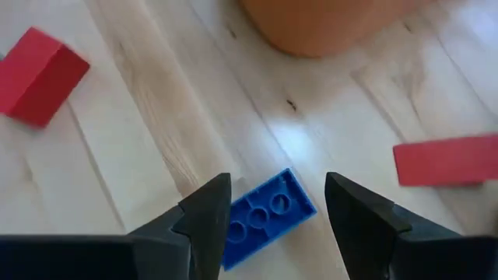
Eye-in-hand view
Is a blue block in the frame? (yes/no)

Yes

